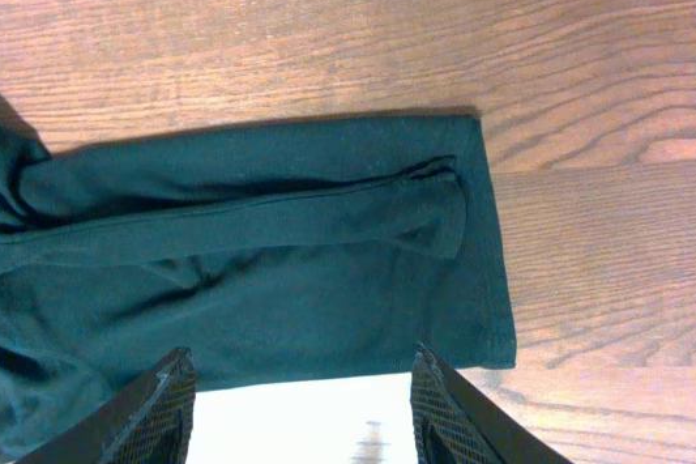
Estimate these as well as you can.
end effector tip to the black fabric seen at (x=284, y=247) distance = 30.0 cm.
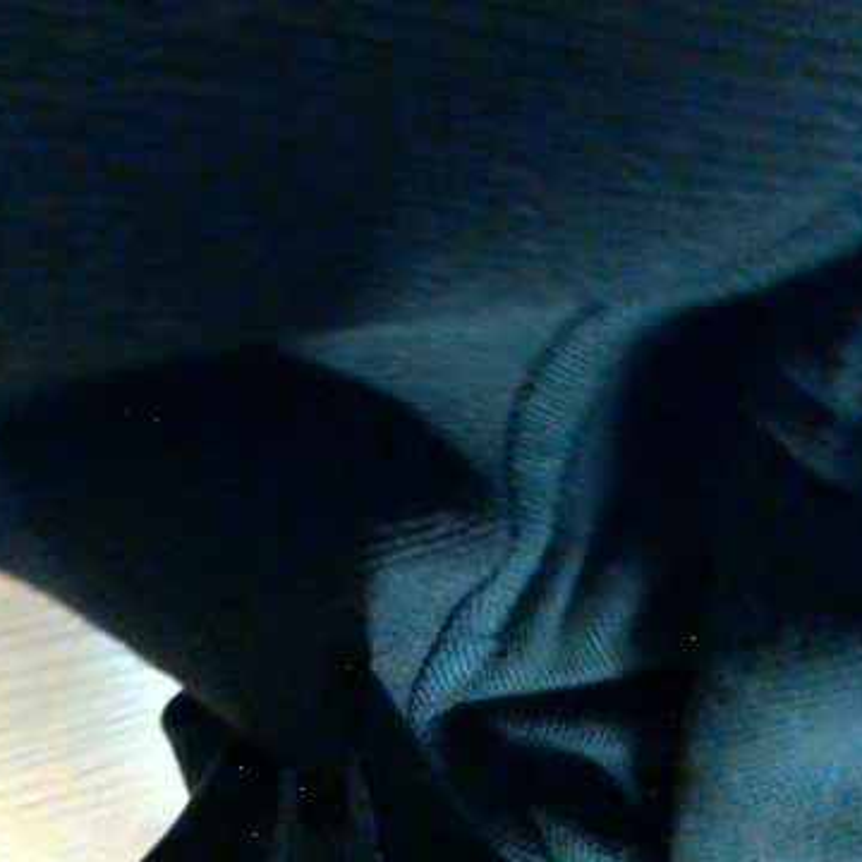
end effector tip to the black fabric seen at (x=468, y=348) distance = 4.7 cm.
